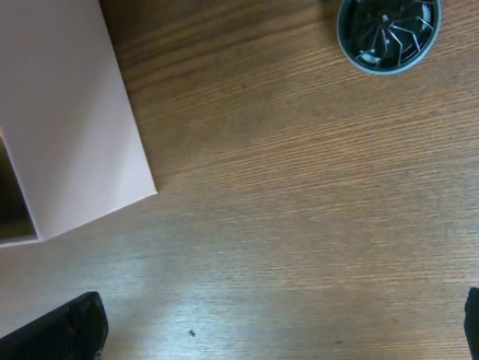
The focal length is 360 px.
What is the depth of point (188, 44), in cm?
25.2
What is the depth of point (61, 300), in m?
0.37
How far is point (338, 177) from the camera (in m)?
0.24
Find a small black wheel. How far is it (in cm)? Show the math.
Pixel: (389, 18)
Endpoints: (338, 30), (437, 30)
Span in the image = 437 - 338 = 99 px
Physical span ≈ 5.1 cm
Depth = focal length * physical span / span in the image = 360 * 5.1 / 99 = 18.5 cm
